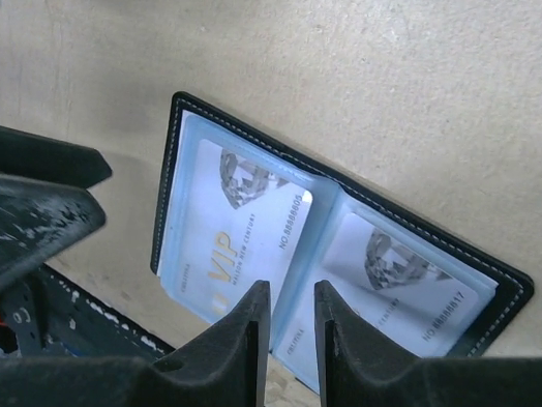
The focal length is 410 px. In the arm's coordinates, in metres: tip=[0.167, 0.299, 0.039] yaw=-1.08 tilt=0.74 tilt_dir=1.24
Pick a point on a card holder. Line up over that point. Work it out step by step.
Card holder: at (322, 222)
Where the gripper would land: (315, 271)
Gap right in the picture ≈ 0.003 m
Gap up in the picture ≈ 0.021 m
Picture right, in the arm's axes = (cos(yaw), sin(yaw)) = (cos(-1.08), sin(-1.08)) = (0.471, -0.882)
Picture up, in the arm's axes = (-sin(yaw), cos(yaw)) = (0.882, 0.471)
Move = gap right × picture right + gap up × picture up = 0.003 × (0.471, -0.882) + 0.021 × (0.882, 0.471) = (0.020, 0.007) m
New position = tip + move = (0.167, 0.299) + (0.020, 0.007) = (0.187, 0.306) m
Length of the move = √(0.020² + 0.007²) = 0.021 m
Lined up to begin with (within 0.02 m)? 0.021 ≥ 0.02, so no
